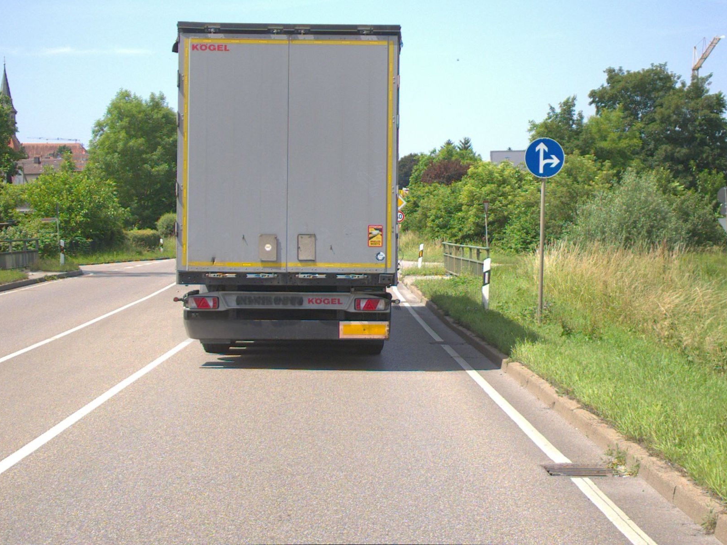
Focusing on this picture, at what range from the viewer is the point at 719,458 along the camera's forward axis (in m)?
9.07

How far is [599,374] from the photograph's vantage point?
14691 millimetres

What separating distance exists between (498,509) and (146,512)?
197cm

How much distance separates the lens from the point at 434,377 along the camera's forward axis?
17269mm

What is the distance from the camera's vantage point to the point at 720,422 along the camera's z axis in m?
11.5

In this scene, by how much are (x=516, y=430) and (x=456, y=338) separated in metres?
11.6

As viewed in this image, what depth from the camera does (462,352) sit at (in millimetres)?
21061

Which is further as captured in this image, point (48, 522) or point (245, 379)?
point (245, 379)

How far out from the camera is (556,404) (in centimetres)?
1440

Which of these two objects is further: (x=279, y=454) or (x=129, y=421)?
(x=129, y=421)

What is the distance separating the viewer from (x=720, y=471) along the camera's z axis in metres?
8.83

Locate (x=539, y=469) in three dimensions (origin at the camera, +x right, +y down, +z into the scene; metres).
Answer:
(1.17, 1.31, 10.43)

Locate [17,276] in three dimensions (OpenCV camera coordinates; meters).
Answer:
(-9.12, 0.12, 41.01)

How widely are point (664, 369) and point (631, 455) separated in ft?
15.6

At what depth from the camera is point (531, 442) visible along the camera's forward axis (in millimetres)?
11888

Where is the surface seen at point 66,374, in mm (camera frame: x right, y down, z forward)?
(-3231, 1109, 16922)

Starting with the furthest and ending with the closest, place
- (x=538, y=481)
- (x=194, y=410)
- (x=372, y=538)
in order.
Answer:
(x=194, y=410) > (x=538, y=481) > (x=372, y=538)

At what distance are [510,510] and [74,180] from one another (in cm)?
7164

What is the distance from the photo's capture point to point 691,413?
11.7 metres

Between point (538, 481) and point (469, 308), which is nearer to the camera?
point (538, 481)

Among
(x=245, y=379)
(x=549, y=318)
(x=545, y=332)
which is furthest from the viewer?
(x=549, y=318)

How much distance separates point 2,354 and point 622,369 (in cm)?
815

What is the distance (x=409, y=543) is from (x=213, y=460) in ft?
10.1
